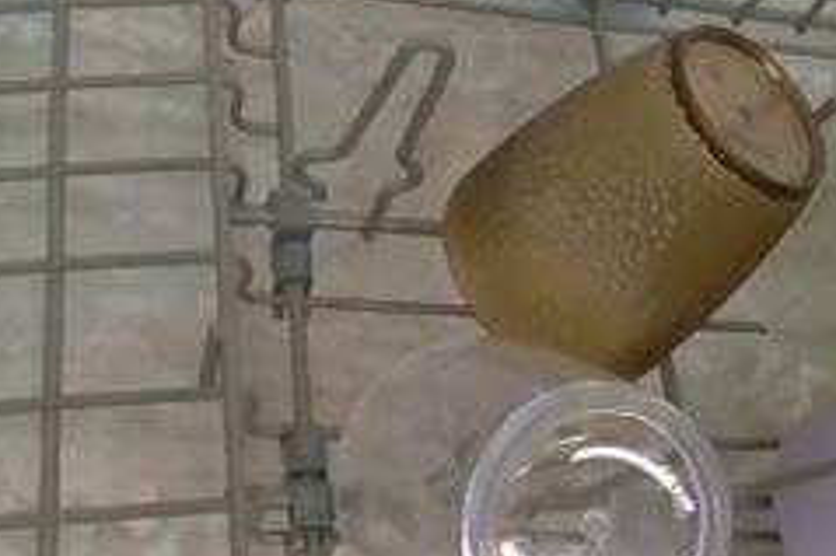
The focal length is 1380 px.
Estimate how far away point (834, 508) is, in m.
0.342
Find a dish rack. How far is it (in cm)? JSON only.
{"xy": [43, 222], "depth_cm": 40.1}
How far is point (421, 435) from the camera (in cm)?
31.3
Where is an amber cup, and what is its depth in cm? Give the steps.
Pixel: (634, 204)
Edges: (491, 330), (783, 74)
Apparent size = sqrt((783 - 491)^2 + (330 - 74)^2) = 388 px
Actual size ≈ 9.6 cm
Distance = focal length * actual size / apparent size = 1380 * 9.6 / 388 = 34.1 cm
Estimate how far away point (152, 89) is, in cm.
43.3
